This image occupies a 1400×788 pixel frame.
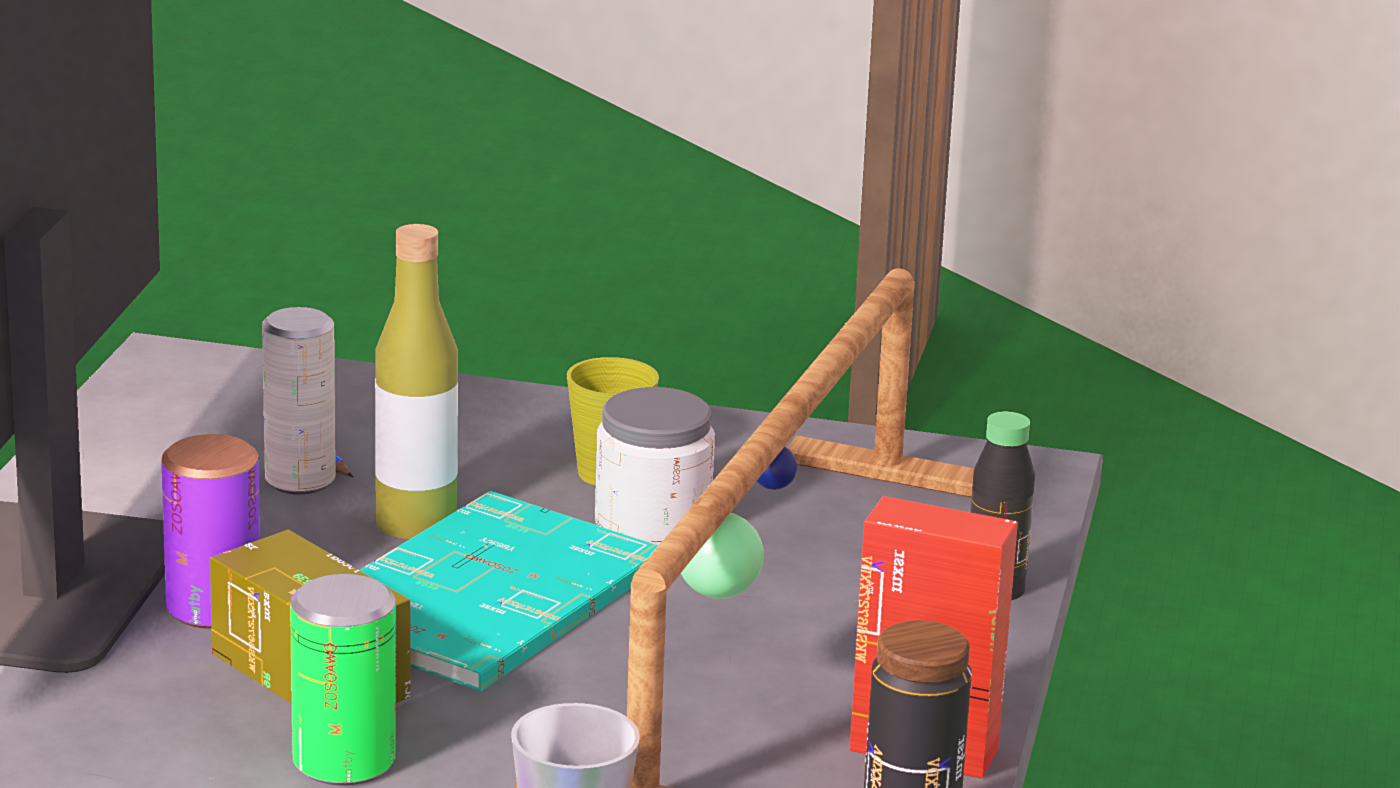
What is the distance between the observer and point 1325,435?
183.14 inches

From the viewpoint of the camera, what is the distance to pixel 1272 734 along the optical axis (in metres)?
3.947

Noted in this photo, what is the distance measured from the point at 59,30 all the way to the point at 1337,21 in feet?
8.331

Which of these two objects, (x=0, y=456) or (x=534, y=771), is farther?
(x=0, y=456)

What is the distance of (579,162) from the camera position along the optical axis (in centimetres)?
560.4

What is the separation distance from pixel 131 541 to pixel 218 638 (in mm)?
172

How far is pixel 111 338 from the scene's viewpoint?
4870 mm

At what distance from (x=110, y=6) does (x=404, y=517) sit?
0.424 metres

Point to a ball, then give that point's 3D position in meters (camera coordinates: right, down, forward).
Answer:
(727, 560), at (0.018, 0.108, 2.162)

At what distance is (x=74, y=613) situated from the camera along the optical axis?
91.01 inches

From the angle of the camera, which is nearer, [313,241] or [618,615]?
[618,615]

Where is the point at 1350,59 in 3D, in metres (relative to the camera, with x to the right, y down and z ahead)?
(0.867, -0.446, 4.456)

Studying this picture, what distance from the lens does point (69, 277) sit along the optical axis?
2.282 m

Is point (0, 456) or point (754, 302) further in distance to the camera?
point (754, 302)

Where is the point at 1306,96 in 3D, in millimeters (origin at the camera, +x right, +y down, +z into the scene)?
(823, -404, 4536)

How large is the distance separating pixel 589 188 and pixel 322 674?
11.264ft

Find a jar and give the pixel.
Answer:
(918, 707)

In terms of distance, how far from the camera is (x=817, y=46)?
17.627 feet

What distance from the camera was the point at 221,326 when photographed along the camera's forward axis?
4.925 m
